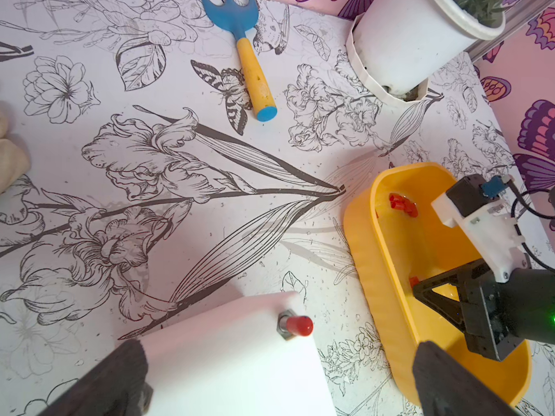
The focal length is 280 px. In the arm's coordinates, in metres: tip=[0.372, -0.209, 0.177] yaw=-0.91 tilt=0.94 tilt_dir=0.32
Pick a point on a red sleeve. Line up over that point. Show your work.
Red sleeve: pixel (295, 325)
Spot straight below the gripper: (235, 346)
Gap right in the image ~ 0.027 m
Gap up in the image ~ 0.010 m
Image right, in the arm's axes = (cos(yaw), sin(yaw)) = (cos(-0.91), sin(-0.91)) = (0.614, -0.790)
Image up, in the arm's axes = (-sin(yaw), cos(yaw)) = (0.790, 0.614)
Move = gap right * image right + gap up * image up = 0.027 * (0.614, -0.790) + 0.010 * (0.790, 0.614) = (0.024, -0.015) m
Target = tip + move = (0.372, -0.209) + (0.024, -0.015) = (0.396, -0.224) m
Length of the move = sqrt(0.024**2 + (-0.015)**2) = 0.028 m
Lined up before the move (within 0.02 m)? 0.028 >= 0.02, so no
